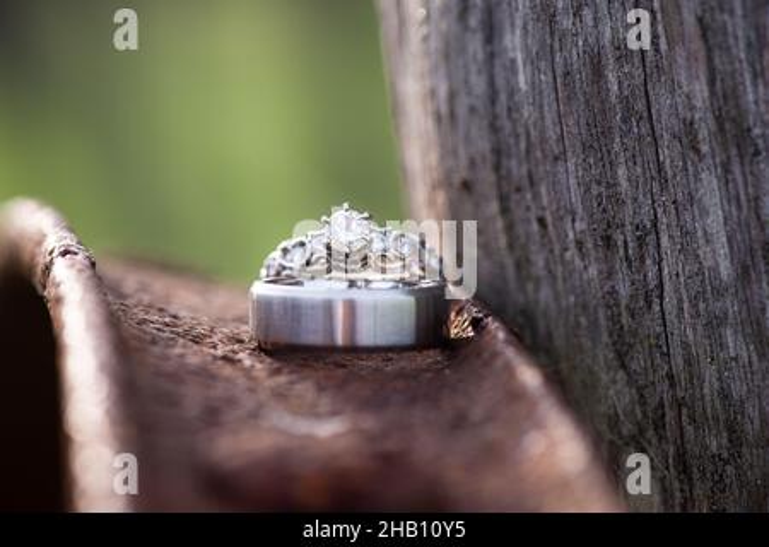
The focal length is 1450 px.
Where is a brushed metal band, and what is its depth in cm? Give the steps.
Position in the image: (347, 313)
Endpoints: (250, 313), (446, 315)
Size in pixels = sqrt((446 - 250)^2 + (315 - 313)^2) = 196 px
True size ≈ 2.2 cm
Depth = focal length * true size / size in pixels = 1450 * 2.2 / 196 = 16.3 cm
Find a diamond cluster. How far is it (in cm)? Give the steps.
Position in the image: (352, 252)
Endpoints: (272, 252), (436, 255)
Size in pixels = sqrt((436 - 272)^2 + (255 - 252)^2) = 164 px
True size ≈ 1.9 cm
Depth = focal length * true size / size in pixels = 1450 * 1.9 / 164 = 16.8 cm
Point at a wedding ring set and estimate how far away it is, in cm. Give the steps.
Position in the image: (351, 289)
Endpoints: (250, 293), (445, 284)
Size in pixels = sqrt((445 - 250)^2 + (293 - 284)^2) = 195 px
True size ≈ 2.2 cm
Depth = focal length * true size / size in pixels = 1450 * 2.2 / 195 = 16.4 cm
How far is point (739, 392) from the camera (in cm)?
16.3
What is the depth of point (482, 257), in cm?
19.2
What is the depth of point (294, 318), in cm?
16.3
